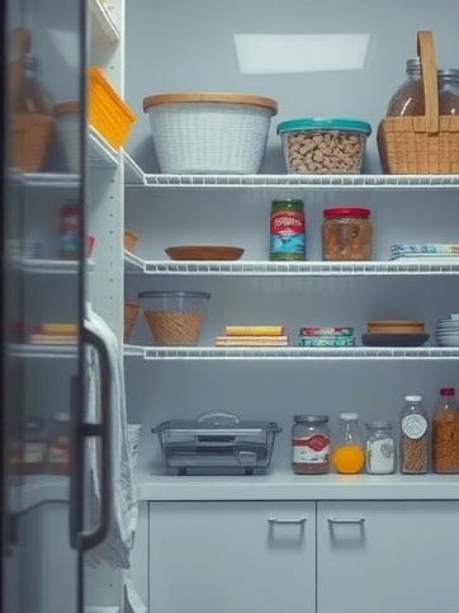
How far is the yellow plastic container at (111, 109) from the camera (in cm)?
271.1
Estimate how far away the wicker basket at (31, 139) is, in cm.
146.4
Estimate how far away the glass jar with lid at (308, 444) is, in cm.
416.4
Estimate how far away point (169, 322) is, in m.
4.133
